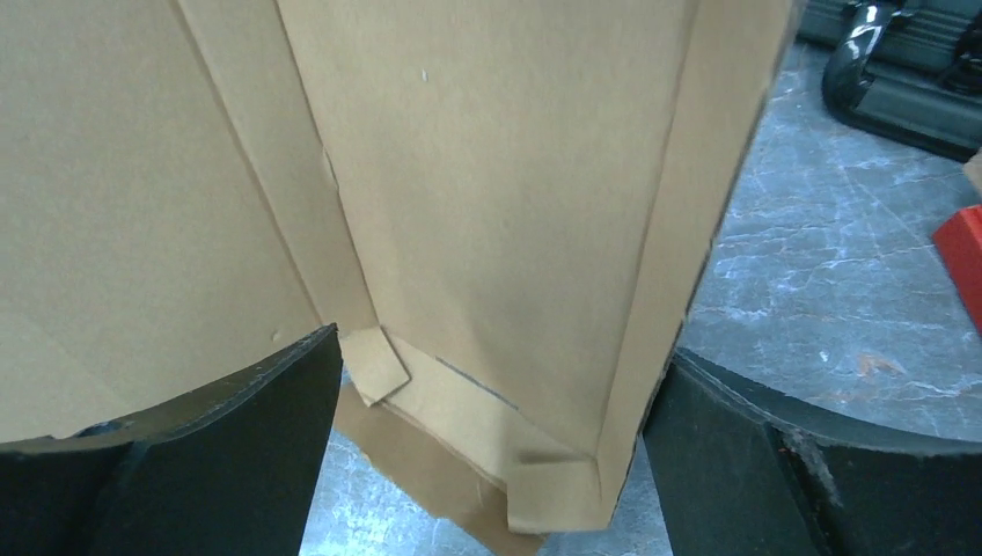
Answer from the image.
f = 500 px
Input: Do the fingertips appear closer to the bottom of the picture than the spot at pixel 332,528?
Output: No.
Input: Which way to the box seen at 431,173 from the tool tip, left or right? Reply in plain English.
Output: left
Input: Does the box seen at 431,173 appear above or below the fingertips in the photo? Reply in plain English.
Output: In the photo, the box seen at 431,173 is above the fingertips.
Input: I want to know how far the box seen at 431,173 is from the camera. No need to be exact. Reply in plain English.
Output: The box seen at 431,173 sits about 15 centimeters away.
